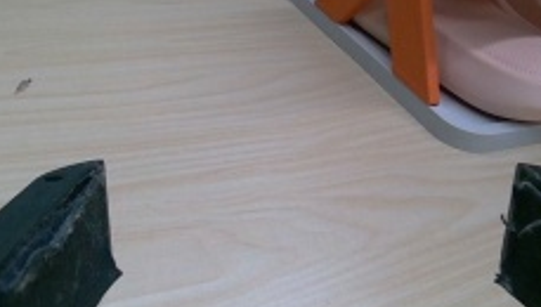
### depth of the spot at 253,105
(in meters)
approx. 0.290 m

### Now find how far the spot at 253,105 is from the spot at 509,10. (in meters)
approx. 0.190 m

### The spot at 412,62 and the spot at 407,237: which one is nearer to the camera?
the spot at 407,237

